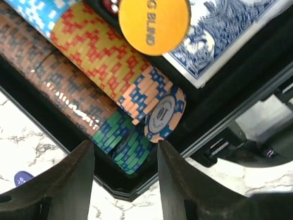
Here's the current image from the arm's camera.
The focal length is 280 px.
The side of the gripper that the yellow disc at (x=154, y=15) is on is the right.
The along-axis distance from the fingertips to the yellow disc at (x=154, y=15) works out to 7.6 centimeters.
